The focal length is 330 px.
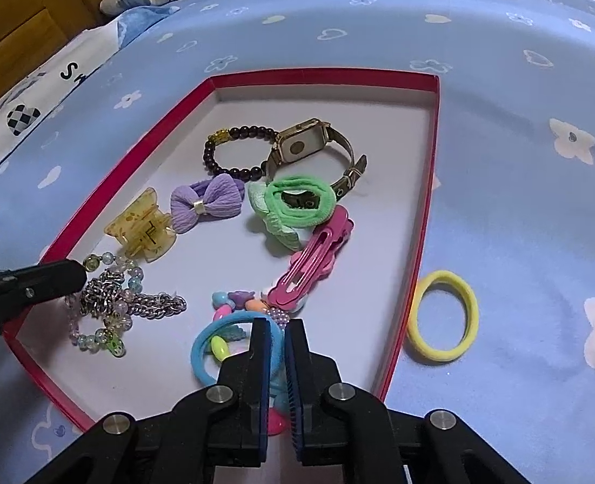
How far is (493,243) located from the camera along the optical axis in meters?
0.151

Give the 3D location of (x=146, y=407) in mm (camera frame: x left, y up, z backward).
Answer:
(70, -79, -132)

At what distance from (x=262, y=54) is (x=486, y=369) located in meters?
0.374

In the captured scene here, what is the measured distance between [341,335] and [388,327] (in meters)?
0.021

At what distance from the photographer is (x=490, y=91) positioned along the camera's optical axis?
22.3 centimetres

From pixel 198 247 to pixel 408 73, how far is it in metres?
0.196

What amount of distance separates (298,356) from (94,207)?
0.191 meters

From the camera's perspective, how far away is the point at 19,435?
12.1 cm

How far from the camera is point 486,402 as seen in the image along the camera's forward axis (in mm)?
107

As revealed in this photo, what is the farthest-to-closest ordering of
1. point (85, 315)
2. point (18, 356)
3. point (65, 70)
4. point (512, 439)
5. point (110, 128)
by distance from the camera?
point (65, 70) > point (110, 128) > point (85, 315) > point (18, 356) > point (512, 439)

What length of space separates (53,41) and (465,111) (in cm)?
115.1

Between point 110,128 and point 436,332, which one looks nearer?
point 436,332

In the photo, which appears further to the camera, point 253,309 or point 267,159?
point 267,159

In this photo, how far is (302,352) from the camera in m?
0.098

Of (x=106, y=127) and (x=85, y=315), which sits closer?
(x=85, y=315)

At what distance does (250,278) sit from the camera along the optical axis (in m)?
0.167

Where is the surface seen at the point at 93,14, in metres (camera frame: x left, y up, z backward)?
(0.680, 0.792, -0.780)

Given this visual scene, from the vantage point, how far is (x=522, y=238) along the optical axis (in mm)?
148

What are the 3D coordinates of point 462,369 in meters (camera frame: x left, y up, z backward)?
(-0.069, -0.052, -0.119)

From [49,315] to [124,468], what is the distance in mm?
180

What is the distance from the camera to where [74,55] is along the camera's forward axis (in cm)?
53.5

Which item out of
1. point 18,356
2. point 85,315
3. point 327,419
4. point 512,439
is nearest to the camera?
point 327,419

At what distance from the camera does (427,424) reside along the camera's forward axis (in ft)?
0.218
